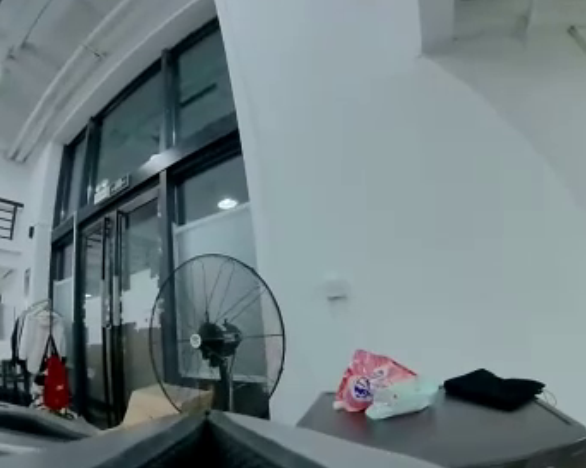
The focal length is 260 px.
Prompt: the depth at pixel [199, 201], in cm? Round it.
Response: That's 222 centimetres.

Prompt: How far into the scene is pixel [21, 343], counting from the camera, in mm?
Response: Approximately 1643 millimetres.

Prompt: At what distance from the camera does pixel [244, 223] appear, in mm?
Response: Depth: 1949 millimetres.

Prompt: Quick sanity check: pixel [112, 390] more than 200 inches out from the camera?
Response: no

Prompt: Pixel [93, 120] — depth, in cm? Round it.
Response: That's 327 centimetres.

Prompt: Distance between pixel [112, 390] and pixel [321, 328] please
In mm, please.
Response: It comes to 2235 millimetres.

